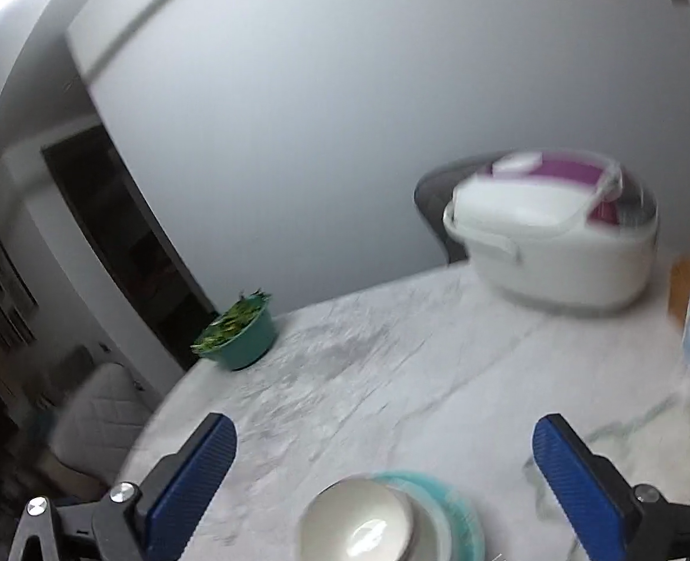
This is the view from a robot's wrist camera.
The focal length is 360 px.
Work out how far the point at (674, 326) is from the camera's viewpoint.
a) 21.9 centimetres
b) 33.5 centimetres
b
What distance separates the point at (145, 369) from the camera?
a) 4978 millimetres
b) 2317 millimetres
b
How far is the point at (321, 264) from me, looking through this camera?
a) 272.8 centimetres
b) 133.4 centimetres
b
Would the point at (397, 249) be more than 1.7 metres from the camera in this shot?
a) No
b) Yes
a
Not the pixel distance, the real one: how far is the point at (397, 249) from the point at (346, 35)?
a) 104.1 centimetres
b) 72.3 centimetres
b
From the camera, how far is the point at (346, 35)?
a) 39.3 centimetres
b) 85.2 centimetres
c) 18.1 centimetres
b
